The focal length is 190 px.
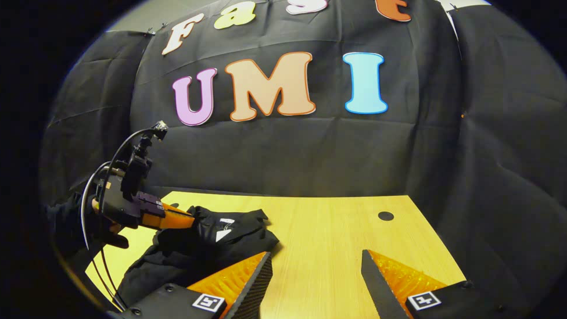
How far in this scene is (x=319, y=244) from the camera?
0.443m

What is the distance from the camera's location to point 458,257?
1.757 ft

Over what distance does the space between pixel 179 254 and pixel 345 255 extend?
0.431m

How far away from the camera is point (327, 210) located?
619mm

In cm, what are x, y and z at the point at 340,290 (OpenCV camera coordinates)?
(10.7, 29.3, 28.5)

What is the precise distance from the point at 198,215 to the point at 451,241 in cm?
121.4

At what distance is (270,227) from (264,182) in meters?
0.301

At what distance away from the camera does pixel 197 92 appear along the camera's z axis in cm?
78.5

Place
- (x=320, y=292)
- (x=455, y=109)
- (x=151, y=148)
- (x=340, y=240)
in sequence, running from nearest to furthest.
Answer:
(x=320, y=292) < (x=340, y=240) < (x=455, y=109) < (x=151, y=148)

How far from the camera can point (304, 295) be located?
28.4cm

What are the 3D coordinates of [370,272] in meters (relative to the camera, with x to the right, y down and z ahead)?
(0.061, 0.090, 0.104)

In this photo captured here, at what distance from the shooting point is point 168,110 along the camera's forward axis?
33.08 inches

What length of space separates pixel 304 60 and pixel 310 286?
0.801 metres

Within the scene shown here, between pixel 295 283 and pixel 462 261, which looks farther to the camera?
pixel 462 261

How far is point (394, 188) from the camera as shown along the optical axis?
0.686 metres

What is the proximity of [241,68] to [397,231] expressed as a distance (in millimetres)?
878

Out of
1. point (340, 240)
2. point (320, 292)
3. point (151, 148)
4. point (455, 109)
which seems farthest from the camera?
point (151, 148)

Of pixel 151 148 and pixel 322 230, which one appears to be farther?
pixel 151 148

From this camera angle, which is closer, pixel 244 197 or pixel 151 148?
pixel 244 197

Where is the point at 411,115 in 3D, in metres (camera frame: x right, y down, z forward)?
(0.462, -0.212, 0.590)

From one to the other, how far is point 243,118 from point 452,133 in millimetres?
897

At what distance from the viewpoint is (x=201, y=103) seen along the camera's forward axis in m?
0.796

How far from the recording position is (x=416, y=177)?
0.657 meters
